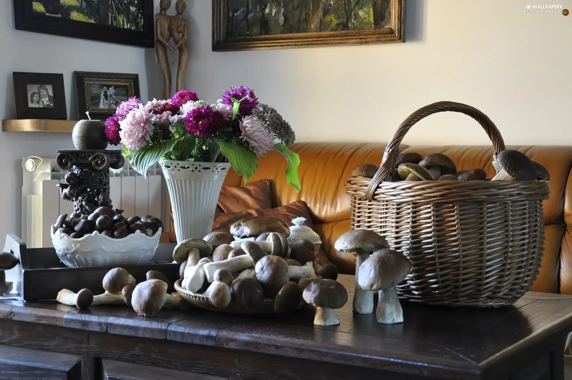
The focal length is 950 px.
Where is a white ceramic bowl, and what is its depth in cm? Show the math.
Location: (105, 250)
Edges: (56, 250), (155, 248)
Size in pixels = sqrt((155 - 56)^2 + (250 - 248)^2) = 99 px
Actual size ≈ 21.0 cm
Depth = focal length * actual size / size in pixels = 950 * 21.0 / 99 = 201.5 cm
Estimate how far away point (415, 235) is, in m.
1.897
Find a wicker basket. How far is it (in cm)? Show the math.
Location: (455, 227)
Edges: (349, 177), (534, 278)
Size in pixels = sqrt((534 - 349)^2 + (278 - 177)^2) = 211 px
Actual size ≈ 41.8 cm
Depth = focal length * actual size / size in pixels = 950 * 41.8 / 211 = 188.2 cm
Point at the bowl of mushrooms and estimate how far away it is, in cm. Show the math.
Location: (251, 270)
Edges: (172, 256), (336, 274)
Size in pixels = sqrt((336 - 172)^2 + (274 - 256)^2) = 165 px
Actual size ≈ 31.2 cm
Depth = focal length * actual size / size in pixels = 950 * 31.2 / 165 = 179.6 cm
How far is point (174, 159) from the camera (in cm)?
223.0
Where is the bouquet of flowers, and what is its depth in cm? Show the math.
Location: (203, 132)
Edges: (105, 123), (294, 137)
Size in pixels = sqrt((294 - 105)^2 + (137 - 123)^2) = 190 px
Actual size ≈ 44.2 cm
Depth = focal length * actual size / size in pixels = 950 * 44.2 / 190 = 221.0 cm
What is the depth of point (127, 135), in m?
2.194
